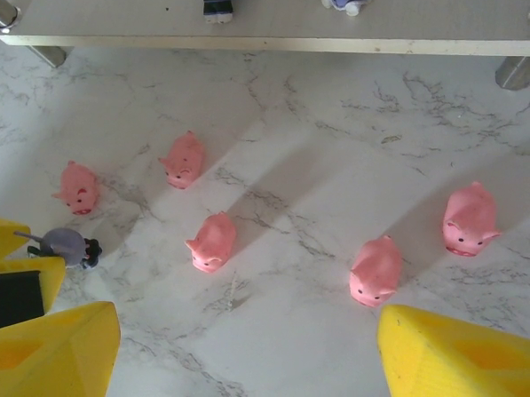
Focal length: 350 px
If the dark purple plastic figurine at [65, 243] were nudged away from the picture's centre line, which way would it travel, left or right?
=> Left
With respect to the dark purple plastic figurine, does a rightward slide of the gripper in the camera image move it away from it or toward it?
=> Away from it
